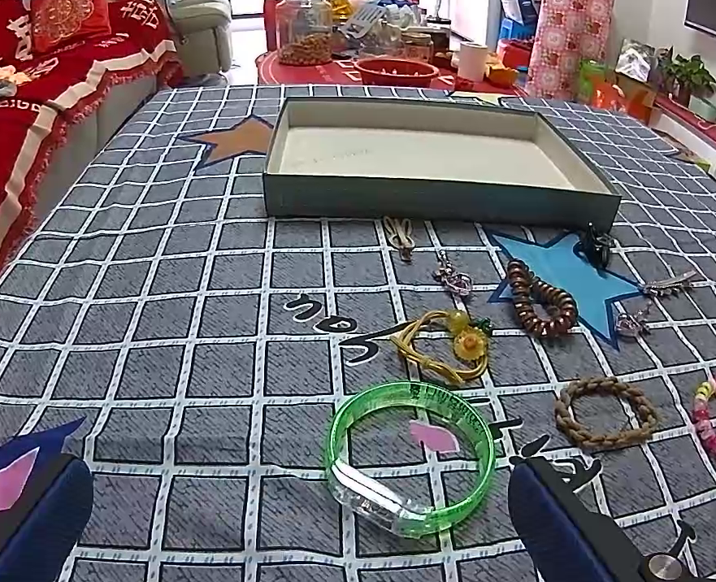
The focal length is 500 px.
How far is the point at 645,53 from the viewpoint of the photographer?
7.431 feet

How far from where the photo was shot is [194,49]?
2327mm

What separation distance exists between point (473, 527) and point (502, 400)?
74 millimetres

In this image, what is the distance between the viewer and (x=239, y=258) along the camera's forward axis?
1.074 feet

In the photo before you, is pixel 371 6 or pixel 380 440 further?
pixel 371 6

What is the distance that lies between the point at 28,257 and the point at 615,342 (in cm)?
41.2

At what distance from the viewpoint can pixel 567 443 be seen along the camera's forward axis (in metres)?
0.221

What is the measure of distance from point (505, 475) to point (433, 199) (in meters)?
0.219

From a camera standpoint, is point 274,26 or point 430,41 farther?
point 274,26

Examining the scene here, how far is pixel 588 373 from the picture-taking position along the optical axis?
260mm

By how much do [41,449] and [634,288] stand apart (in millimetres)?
384

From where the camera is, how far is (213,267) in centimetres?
31.9

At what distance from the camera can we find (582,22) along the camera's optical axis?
2.312 m

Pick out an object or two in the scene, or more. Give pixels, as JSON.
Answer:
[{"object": "green bangle", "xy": [412, 458]}]

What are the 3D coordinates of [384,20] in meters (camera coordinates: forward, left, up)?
(1.381, -0.101, 0.826)

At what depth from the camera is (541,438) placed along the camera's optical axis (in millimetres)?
223

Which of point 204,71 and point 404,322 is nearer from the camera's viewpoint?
point 404,322

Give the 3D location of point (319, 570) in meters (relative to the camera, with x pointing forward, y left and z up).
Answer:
(0.166, 0.012, -0.104)
